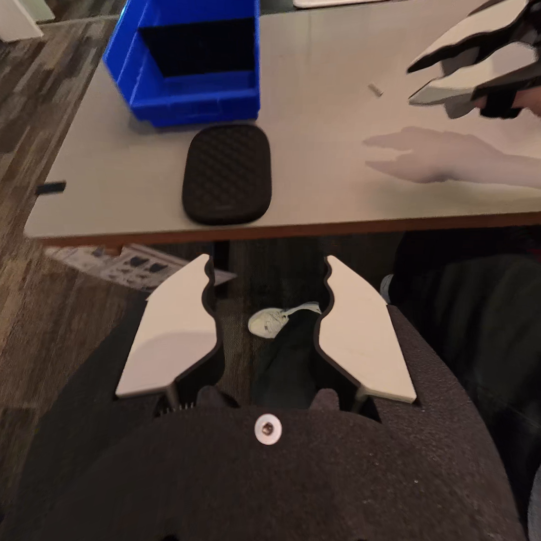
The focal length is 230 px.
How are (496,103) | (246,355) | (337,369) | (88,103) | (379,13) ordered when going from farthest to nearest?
(246,355), (379,13), (88,103), (496,103), (337,369)

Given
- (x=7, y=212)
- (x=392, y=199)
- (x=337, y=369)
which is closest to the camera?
(x=337, y=369)

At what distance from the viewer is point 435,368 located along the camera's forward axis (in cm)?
6.7

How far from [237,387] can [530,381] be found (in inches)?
32.20

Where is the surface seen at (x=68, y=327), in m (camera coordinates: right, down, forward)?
(-0.919, 0.258, 1.033)

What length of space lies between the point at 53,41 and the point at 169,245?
8.766 feet

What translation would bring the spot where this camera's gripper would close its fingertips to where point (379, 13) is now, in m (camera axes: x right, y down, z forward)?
(0.237, -0.549, 0.348)

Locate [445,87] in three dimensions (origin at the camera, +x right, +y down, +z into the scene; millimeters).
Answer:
(174, -181, 225)

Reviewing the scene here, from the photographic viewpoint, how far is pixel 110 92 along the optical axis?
45.0cm

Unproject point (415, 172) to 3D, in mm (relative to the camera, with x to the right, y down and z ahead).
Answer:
(208, -141, 326)

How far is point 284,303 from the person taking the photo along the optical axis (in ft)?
3.279

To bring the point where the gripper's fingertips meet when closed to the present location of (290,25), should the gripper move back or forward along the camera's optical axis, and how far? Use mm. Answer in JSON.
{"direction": "forward", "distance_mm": 356}

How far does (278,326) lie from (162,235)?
2.232ft

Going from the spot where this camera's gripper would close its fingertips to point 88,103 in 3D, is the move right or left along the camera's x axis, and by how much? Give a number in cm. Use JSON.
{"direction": "left", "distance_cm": 35.1}

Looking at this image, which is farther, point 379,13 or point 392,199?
point 379,13

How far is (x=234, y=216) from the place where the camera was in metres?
0.300

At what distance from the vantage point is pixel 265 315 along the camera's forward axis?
0.947 metres

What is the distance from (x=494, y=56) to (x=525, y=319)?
1.089ft

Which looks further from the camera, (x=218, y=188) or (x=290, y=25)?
(x=290, y=25)

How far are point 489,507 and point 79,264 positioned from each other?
813 mm

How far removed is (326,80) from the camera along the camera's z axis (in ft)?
1.374

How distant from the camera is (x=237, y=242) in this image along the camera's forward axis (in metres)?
1.133

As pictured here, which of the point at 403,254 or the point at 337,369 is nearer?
the point at 337,369

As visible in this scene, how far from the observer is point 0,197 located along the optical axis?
1.379 m

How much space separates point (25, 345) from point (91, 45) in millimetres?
2609

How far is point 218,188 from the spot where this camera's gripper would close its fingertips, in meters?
0.212

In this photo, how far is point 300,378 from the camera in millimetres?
347
